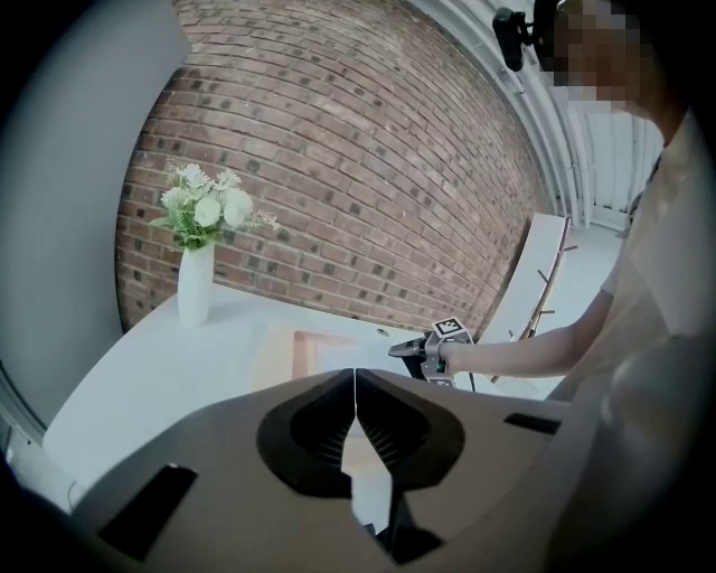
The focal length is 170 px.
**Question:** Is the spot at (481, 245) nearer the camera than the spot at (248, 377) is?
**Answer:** No.

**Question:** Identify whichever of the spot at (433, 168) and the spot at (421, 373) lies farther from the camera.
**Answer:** spot at (433, 168)

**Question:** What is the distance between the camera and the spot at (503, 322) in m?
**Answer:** 1.060

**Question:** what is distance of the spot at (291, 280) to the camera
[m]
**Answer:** 0.590

